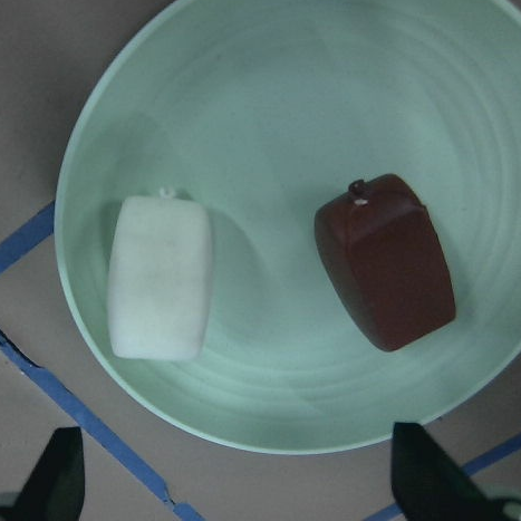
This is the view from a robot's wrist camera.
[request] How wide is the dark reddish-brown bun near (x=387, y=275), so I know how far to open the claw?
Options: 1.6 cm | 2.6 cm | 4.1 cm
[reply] 4.1 cm
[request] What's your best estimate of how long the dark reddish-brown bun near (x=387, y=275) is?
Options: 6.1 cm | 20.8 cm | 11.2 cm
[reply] 6.1 cm
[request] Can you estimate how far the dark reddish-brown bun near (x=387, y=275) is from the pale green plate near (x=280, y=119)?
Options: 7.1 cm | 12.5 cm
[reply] 7.1 cm
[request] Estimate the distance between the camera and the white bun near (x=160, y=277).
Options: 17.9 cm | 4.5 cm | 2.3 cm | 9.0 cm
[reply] 17.9 cm
